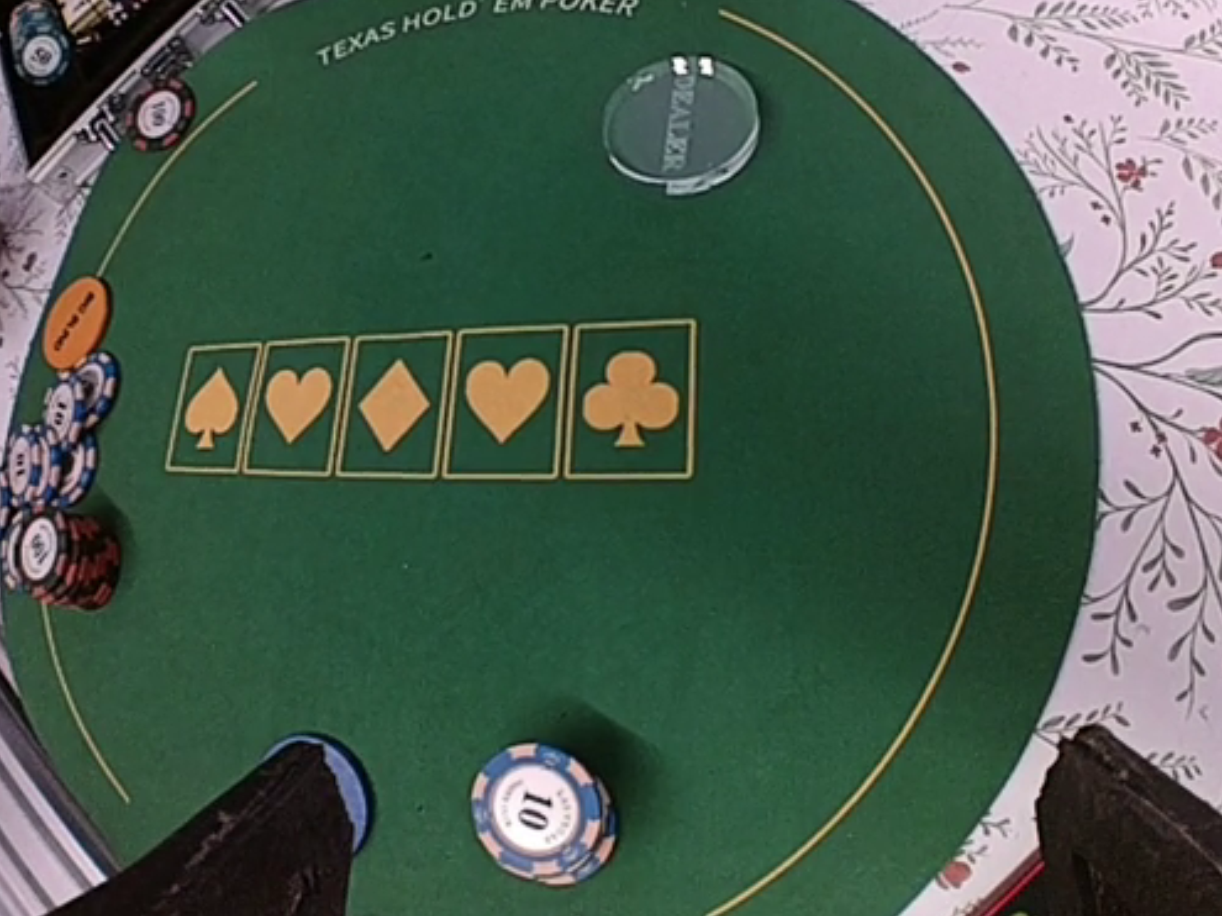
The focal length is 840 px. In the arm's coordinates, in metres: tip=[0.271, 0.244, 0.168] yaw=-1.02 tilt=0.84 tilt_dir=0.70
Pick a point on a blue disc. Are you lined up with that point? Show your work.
Blue disc: pixel (351, 769)
Going straight down, the gripper lands at: (780, 729)
Gap right in the picture ≈ -0.144 m
Gap up in the picture ≈ -0.018 m
Picture right, in the arm's axes = (cos(yaw), sin(yaw)) = (cos(-1.02), sin(-1.02)) = (0.523, -0.852)
Picture up, in the arm's axes = (-sin(yaw), cos(yaw)) = (0.852, 0.523)
Move = gap right * picture right + gap up * picture up = -0.144 * (0.523, -0.852) + (-0.018) * (0.852, 0.523) = (-0.091, 0.113) m
Target = tip + move = (0.271, 0.244) + (-0.091, 0.113) = (0.180, 0.357) m
Distance to move = sqrt((-0.091)^2 + 0.113^2) = 0.145 m
Lined up (within 0.02 m)? 0.145 >= 0.02, so no
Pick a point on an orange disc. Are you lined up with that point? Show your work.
Orange disc: pixel (77, 319)
Going straight down, the gripper lands at: (780, 729)
Gap right in the picture ≈ -0.328 m
Gap up in the picture ≈ 0.169 m
Picture right, in the arm's axes = (cos(yaw), sin(yaw)) = (cos(-1.02), sin(-1.02)) = (0.523, -0.852)
Picture up, in the arm's axes = (-sin(yaw), cos(yaw)) = (0.852, 0.523)
Move = gap right * picture right + gap up * picture up = -0.328 * (0.523, -0.852) + 0.169 * (0.852, 0.523) = (-0.028, 0.368) m
Target = tip + move = (0.271, 0.244) + (-0.028, 0.368) = (0.243, 0.612) m
Distance to move = sqrt((-0.028)^2 + 0.368^2) = 0.369 m
Lined up (within 0.02 m)? 0.369 >= 0.02, so no
